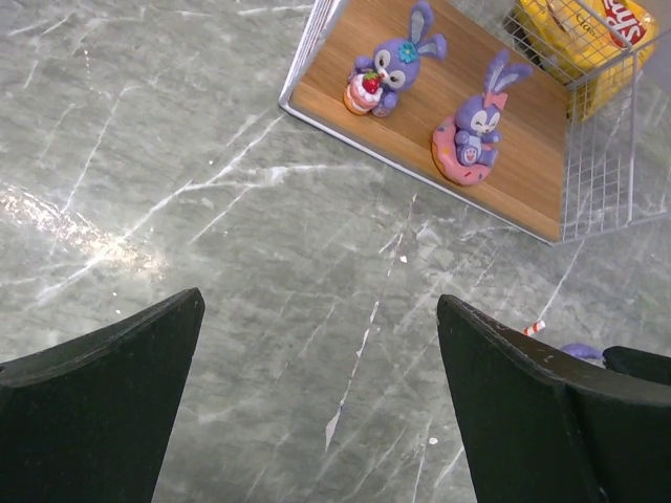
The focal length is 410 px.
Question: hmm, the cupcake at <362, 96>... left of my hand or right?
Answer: right

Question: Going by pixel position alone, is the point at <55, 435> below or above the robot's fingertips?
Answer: below

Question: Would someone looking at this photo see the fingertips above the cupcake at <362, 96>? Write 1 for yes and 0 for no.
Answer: 0

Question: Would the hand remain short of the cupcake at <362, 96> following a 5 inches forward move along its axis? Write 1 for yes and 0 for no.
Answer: 1

